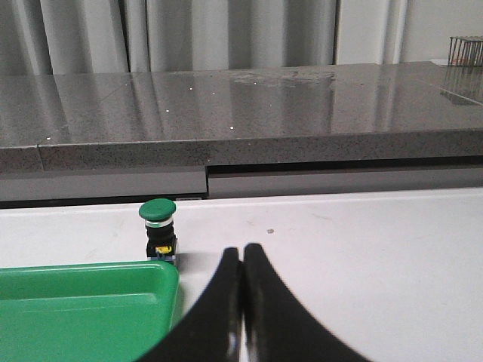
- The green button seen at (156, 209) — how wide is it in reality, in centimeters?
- 3.7cm
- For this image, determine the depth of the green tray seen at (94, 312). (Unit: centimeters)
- 36.1cm
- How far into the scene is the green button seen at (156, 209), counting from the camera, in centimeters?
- 38.4cm
